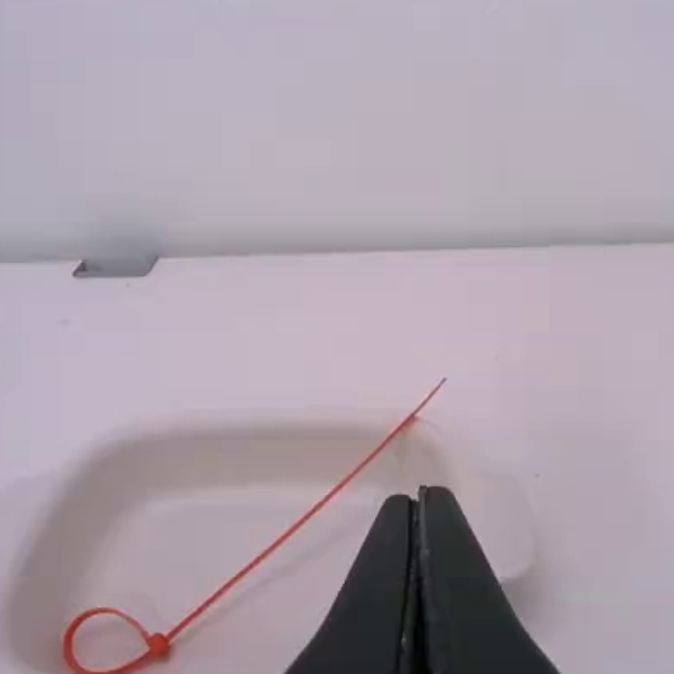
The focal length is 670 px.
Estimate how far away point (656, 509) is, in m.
0.34
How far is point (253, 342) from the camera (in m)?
0.47
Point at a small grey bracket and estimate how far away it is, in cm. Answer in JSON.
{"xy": [108, 267], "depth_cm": 56.9}
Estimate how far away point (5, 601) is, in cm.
25.6
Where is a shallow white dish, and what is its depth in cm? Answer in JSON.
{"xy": [161, 511], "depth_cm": 33.7}
